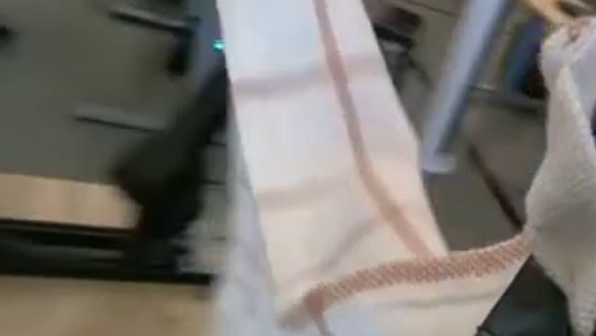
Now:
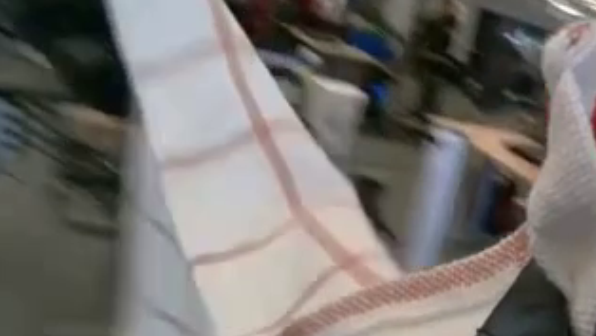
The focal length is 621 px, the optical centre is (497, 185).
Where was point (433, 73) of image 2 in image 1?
out of view
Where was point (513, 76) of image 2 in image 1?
out of view
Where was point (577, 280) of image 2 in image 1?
on the gripper
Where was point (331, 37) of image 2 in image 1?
out of view
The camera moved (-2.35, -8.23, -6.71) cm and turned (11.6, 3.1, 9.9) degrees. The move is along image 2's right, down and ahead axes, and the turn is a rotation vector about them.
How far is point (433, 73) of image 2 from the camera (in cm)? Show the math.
In image 1: out of view, so can't triangulate
Depth ≈ 546.3 cm
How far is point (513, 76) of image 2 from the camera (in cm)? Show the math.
In image 1: out of view, so can't triangulate
Depth ≈ 539.7 cm
